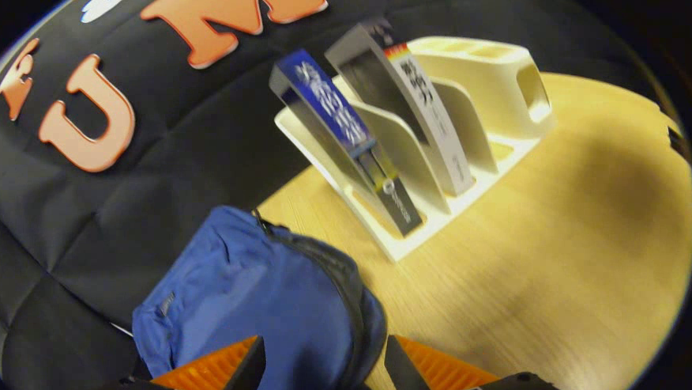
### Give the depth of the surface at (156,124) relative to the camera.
0.450 m.

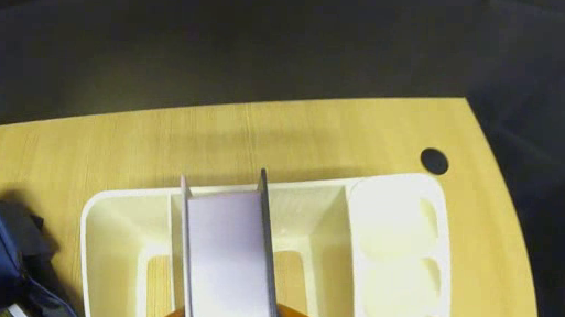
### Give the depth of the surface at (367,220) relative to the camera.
0.336 m.

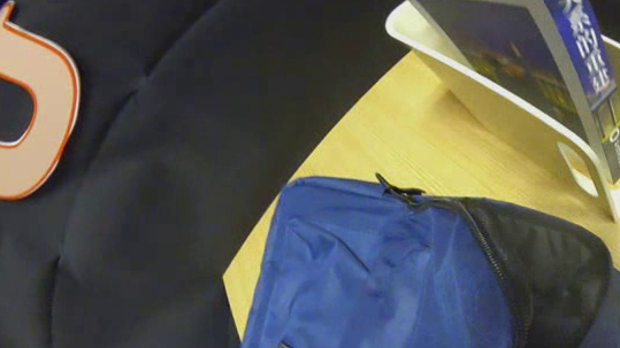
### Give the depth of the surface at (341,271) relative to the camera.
0.355 m.

